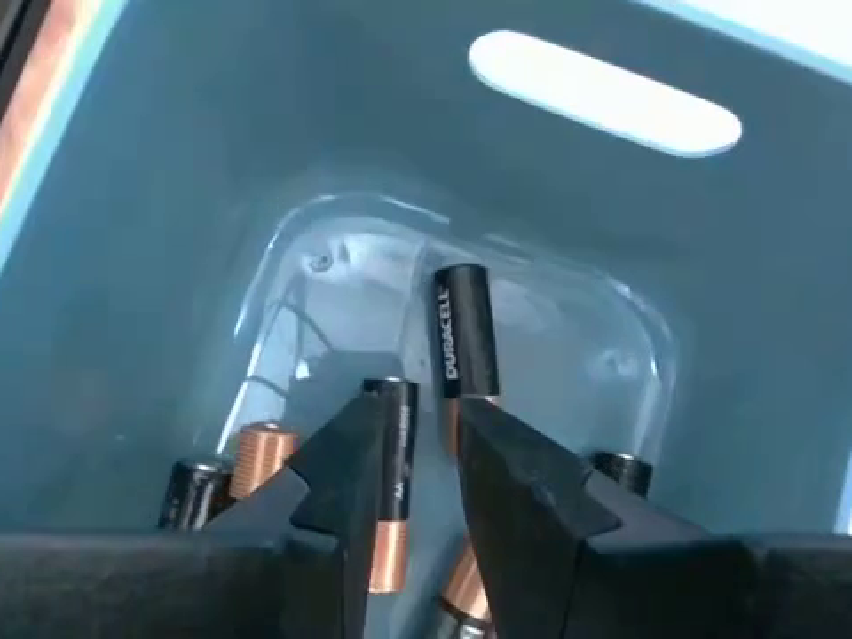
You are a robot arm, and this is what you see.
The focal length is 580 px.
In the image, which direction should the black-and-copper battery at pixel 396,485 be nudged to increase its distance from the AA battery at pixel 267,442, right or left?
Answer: right
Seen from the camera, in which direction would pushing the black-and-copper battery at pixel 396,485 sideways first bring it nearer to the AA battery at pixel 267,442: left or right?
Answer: left
